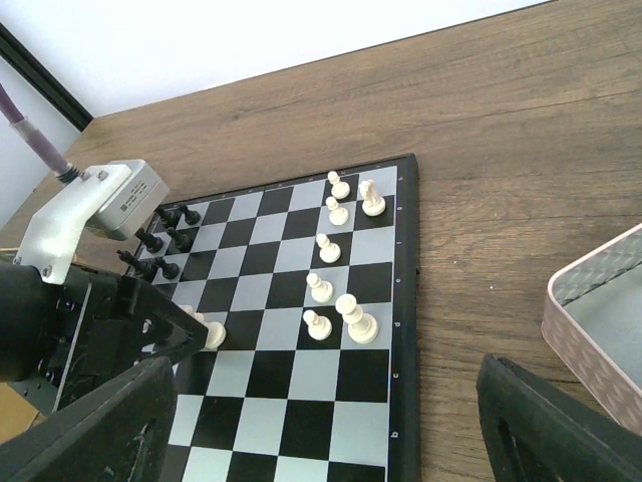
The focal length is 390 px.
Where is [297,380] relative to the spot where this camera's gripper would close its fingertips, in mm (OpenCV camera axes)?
(-15, 54, 153)

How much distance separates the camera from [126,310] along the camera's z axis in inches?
7.95

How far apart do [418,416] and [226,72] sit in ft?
1.904

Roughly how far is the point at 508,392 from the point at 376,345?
16.5cm

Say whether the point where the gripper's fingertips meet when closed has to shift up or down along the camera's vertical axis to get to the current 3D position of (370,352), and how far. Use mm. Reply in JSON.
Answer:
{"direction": "down", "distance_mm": 34}

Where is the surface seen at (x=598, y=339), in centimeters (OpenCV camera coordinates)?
(15.2, 5.4, 21.1)

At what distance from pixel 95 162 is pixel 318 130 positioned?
39.8 cm

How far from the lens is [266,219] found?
0.351m

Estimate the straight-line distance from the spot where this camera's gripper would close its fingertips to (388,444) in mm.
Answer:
138

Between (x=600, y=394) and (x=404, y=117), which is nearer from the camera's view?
(x=600, y=394)

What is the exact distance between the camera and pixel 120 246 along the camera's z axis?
17.53 inches

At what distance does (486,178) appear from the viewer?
1.005 feet

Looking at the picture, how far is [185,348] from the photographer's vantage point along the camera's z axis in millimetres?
251

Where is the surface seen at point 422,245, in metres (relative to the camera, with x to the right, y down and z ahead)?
(0.077, 0.003, 0.292)

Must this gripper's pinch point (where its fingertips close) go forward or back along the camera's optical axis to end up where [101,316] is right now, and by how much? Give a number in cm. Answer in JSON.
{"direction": "forward", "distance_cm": 8.6}

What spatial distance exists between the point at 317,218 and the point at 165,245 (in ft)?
0.536

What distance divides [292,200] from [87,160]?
0.459 m

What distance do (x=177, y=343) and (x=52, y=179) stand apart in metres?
0.540

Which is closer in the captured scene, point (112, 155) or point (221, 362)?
point (221, 362)

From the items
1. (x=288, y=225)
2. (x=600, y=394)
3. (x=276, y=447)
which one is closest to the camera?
(x=600, y=394)

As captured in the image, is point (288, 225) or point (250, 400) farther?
point (288, 225)

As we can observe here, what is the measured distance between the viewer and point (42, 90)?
711 millimetres

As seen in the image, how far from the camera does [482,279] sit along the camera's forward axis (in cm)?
25.9

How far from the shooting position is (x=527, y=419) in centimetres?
7.3

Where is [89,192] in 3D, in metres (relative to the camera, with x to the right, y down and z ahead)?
(-0.121, -0.026, 0.204)

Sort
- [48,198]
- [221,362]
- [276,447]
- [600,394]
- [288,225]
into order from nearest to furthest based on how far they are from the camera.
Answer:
1. [600,394]
2. [276,447]
3. [221,362]
4. [288,225]
5. [48,198]

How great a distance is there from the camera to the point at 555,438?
65mm
